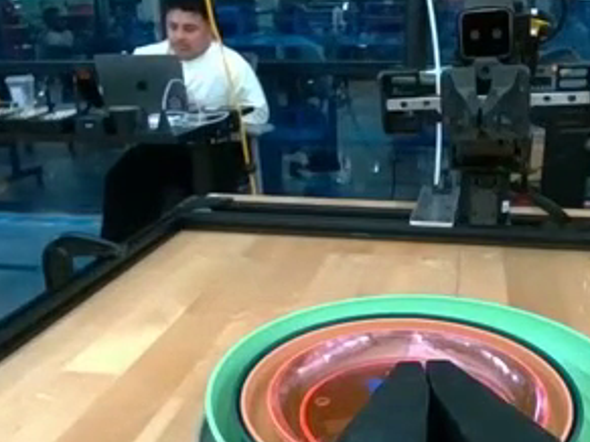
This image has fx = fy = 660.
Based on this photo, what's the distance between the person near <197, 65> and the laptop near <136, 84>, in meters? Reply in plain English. Between the person near <197, 65> and the laptop near <136, 84>, the distance is 0.22 m.
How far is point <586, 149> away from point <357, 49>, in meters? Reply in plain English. distance from point <586, 149> to point <357, 49> is roughly 2.70 m
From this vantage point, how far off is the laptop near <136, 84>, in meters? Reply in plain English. The camera is separated from the laptop near <136, 84> by 2.33 m.
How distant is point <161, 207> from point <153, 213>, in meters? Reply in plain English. The distance of point <153, 213> from point <161, 207> is about 0.05 m.
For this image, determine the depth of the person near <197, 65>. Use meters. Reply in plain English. In camera coordinates, the person near <197, 65> has a depth of 2.41 m.
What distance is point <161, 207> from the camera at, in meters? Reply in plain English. In this image, the depth of point <161, 207> is roughly 2.59 m.
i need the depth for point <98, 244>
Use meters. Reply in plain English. From the lens, point <98, 244> is about 0.68 m away.
